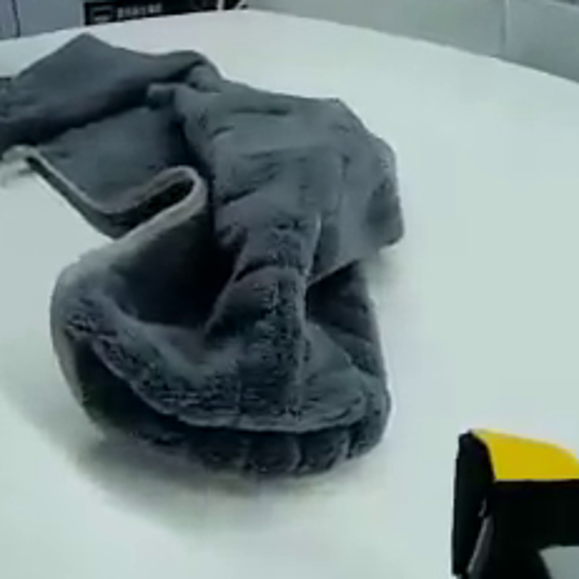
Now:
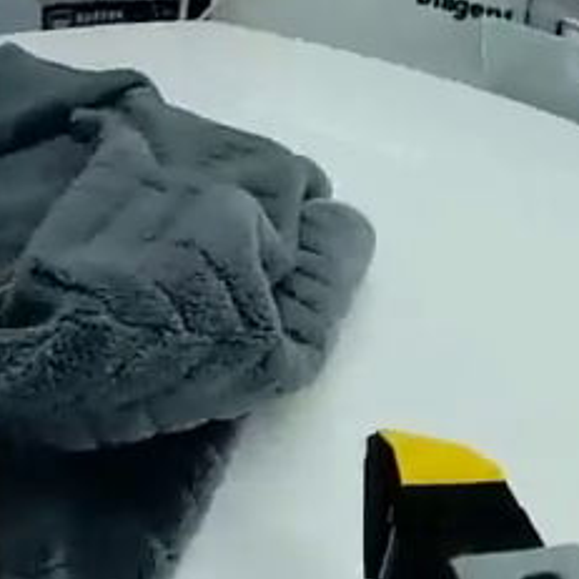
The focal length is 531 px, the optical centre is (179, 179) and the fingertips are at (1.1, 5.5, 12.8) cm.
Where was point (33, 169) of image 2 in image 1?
[124, 130]
